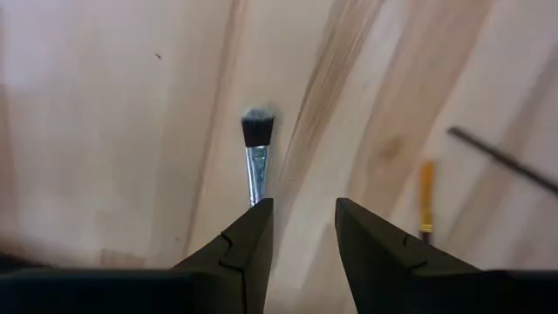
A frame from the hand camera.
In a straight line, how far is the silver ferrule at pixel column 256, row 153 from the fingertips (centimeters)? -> 9.0
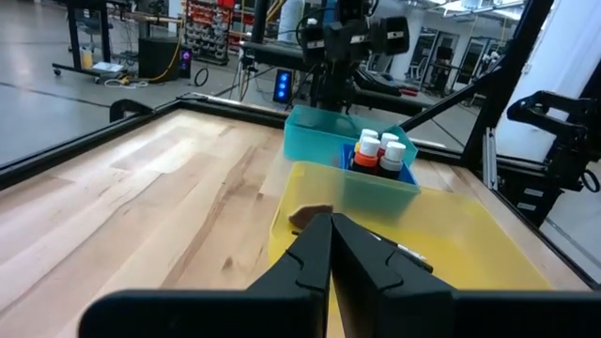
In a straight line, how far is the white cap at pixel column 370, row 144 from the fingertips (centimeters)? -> 34.7
